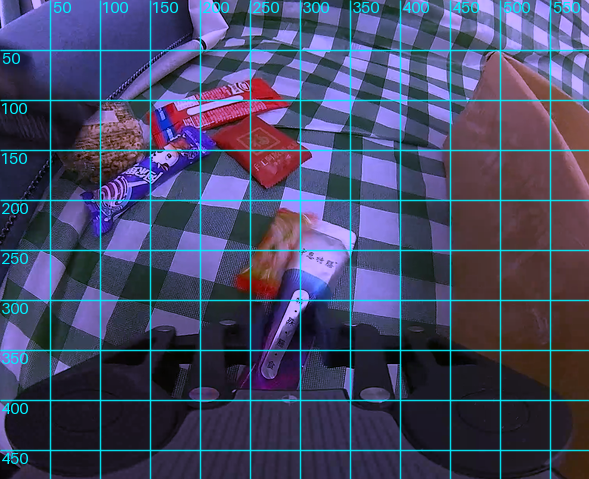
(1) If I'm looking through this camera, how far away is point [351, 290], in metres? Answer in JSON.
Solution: {"result_m": 0.185}
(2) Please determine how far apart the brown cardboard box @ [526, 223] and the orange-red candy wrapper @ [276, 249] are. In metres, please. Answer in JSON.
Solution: {"result_m": 0.139}
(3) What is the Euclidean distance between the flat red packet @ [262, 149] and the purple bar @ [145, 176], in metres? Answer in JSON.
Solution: {"result_m": 0.097}
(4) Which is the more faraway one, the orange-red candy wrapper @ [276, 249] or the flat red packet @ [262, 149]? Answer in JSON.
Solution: {"result": "flat red packet"}
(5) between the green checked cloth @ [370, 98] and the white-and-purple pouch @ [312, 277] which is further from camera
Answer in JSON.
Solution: {"result": "green checked cloth"}
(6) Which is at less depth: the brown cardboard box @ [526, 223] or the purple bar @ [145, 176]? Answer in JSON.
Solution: {"result": "brown cardboard box"}
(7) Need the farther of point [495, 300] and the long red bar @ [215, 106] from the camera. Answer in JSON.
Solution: {"result": "long red bar @ [215, 106]"}
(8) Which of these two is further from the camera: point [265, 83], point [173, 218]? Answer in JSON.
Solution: {"result": "point [265, 83]"}
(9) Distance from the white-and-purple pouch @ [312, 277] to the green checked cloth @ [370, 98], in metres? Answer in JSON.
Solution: {"result_m": 0.252}
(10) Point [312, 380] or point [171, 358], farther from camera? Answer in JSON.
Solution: {"result": "point [312, 380]"}
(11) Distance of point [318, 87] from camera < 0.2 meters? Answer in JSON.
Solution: {"result": false}
